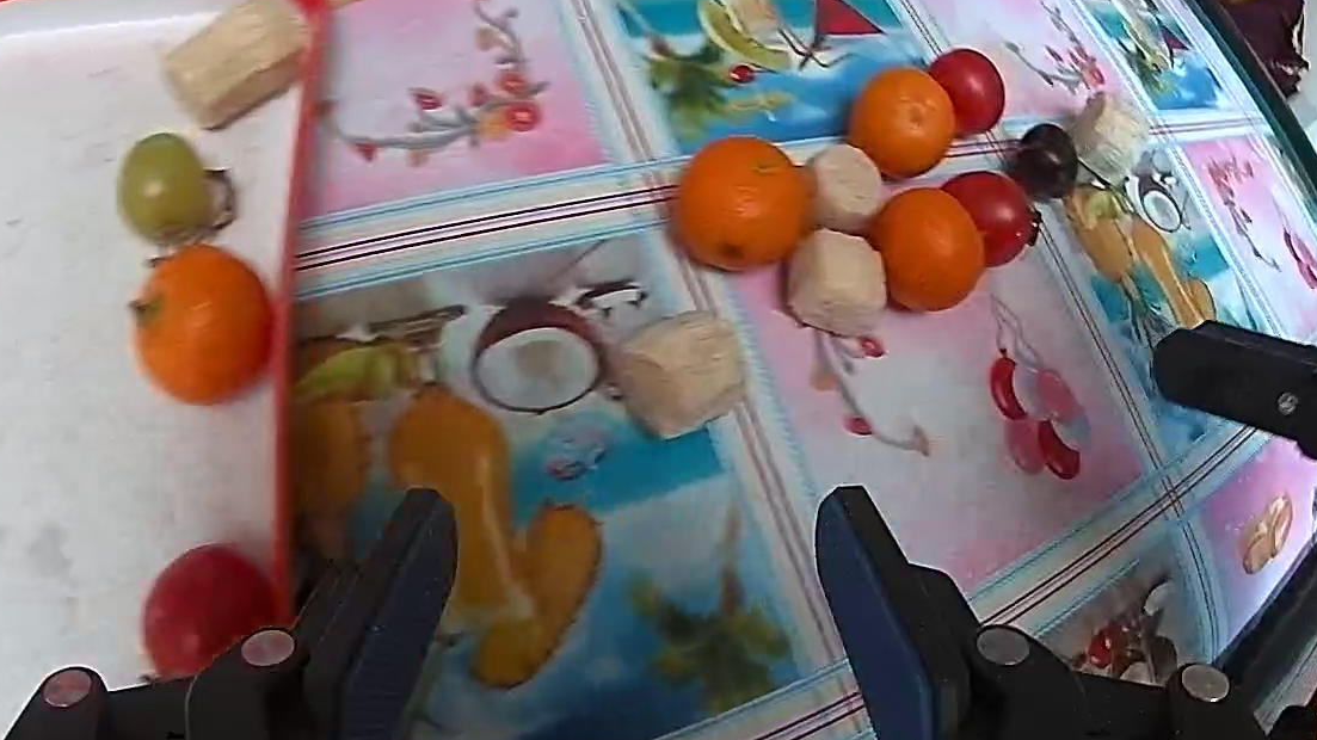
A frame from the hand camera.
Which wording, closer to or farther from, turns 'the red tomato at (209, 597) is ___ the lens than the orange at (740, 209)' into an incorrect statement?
farther from
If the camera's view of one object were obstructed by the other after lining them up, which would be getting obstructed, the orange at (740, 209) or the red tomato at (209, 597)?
the orange
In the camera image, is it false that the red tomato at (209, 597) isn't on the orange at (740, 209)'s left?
yes
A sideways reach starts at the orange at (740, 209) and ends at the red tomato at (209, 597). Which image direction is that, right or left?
left
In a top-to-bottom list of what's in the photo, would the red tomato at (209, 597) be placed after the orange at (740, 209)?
yes
